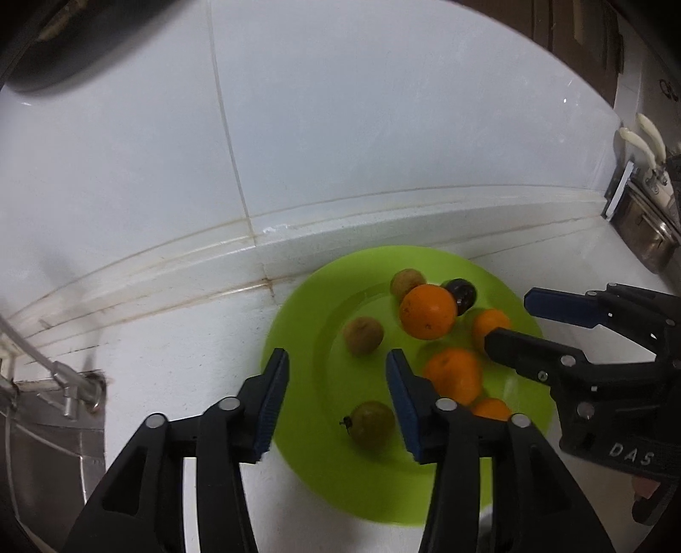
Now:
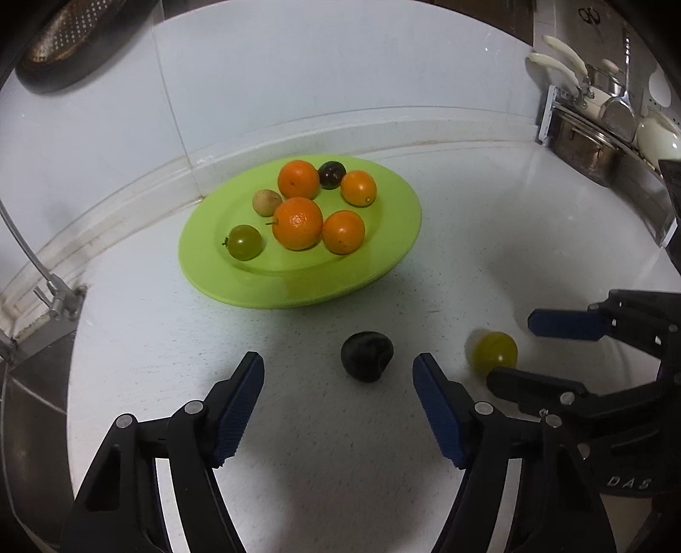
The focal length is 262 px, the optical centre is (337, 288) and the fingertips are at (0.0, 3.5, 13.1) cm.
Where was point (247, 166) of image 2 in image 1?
[338, 246]
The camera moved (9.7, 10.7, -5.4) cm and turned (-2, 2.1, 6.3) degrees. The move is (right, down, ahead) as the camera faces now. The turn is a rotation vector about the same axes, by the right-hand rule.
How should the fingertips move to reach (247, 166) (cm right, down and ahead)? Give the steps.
Same point in image 1: (338, 246)
Lens distortion: too large to triangulate
Depth ≈ 28.2 cm
Right of the camera ≈ -10.9 cm
Down from the camera ≈ -15.0 cm
Offset = (right, down, depth) - fingertips = (-10.9, -15.0, 28.2) - (0.0, 3.5, 13.1) = (-10.9, -18.5, 15.1) cm
If I closed now, would that point be between the fingertips? no
